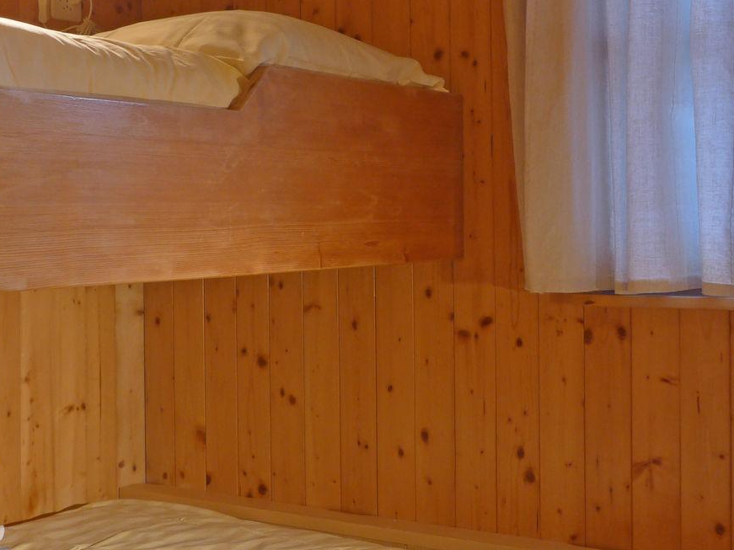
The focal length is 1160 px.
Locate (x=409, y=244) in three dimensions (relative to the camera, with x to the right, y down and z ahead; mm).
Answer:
(91, -66, 2479)

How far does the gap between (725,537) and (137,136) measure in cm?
141

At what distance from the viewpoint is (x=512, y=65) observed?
8.08 feet

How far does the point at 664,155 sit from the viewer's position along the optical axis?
2.25 m

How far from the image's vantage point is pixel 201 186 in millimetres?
1953

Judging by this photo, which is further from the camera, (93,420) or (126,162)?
(93,420)

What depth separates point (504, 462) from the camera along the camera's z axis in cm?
263

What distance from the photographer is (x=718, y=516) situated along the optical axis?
2346 millimetres

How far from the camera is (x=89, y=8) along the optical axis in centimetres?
306

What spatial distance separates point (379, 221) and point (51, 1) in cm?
117

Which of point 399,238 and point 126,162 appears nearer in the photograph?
point 126,162

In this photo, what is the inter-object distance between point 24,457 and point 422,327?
1.06 metres

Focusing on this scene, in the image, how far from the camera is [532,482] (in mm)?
2591

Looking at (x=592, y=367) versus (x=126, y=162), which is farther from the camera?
(x=592, y=367)

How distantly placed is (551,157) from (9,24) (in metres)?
1.14

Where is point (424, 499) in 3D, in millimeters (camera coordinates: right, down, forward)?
(136, 524, 2757)

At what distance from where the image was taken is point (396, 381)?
9.17ft

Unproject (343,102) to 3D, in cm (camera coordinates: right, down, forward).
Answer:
(-5, -34, 230)

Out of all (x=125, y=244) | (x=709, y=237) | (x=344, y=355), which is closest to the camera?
(x=125, y=244)

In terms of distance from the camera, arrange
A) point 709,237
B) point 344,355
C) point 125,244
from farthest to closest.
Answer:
1. point 344,355
2. point 709,237
3. point 125,244

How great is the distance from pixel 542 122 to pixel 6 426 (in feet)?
5.00

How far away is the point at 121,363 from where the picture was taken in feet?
10.5

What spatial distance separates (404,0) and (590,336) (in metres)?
0.92
